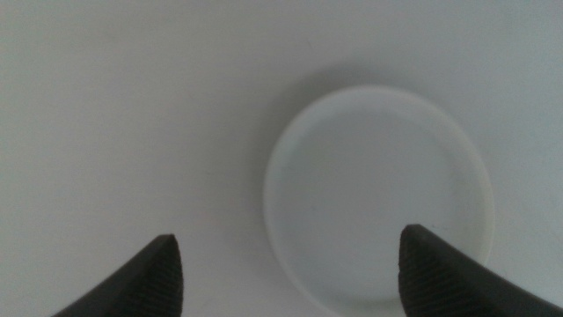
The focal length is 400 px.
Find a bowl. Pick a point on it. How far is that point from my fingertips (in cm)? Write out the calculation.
Where the fingertips would meet: pixel (298, 256), depth ≈ 11.9 cm
Bowl: pixel (378, 198), depth ≈ 33.9 cm
Ahead = object depth - fingertip depth = 33.9 - 11.9 = 22.0 cm
Right of the fingertips ≈ 7.5 cm
Down from the fingertips ≈ 0.4 cm
Distance = sqrt(ahead^2 + right^2 + down^2) = sqrt(22.0^2 + 7.5^2 + 0.4^2) = 23.2 cm
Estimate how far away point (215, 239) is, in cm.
31.5
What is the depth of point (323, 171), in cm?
33.8
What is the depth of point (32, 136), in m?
0.31
